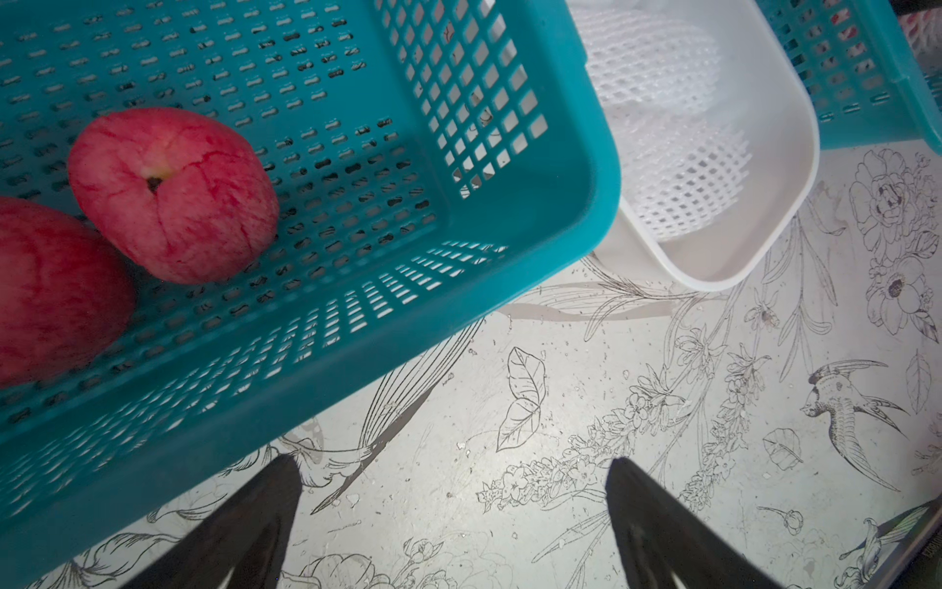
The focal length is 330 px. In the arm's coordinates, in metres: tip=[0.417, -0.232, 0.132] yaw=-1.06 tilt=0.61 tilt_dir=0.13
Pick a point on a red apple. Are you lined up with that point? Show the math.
Red apple: pixel (168, 178)
Spot straight below the gripper: (408, 392)
Offset right in the picture ≈ -0.100 m
Offset up in the picture ≈ 0.092 m
Picture right, in the arm's axes = (cos(yaw), sin(yaw)) = (cos(-1.06), sin(-1.06)) = (0.489, -0.872)
Picture up, in the arm's axes = (-sin(yaw), cos(yaw)) = (0.872, 0.489)
Move = offset right × picture right + offset up × picture up = -0.100 × (0.489, -0.872) + 0.092 × (0.872, 0.489) = (0.031, 0.132) m
New position = tip + move = (0.417, -0.232) + (0.031, 0.132) = (0.448, -0.100) m
Length of the move = √(0.031² + 0.132²) = 0.136 m
Lined up (within 0.02 m)? 0.136 ≥ 0.02, so no
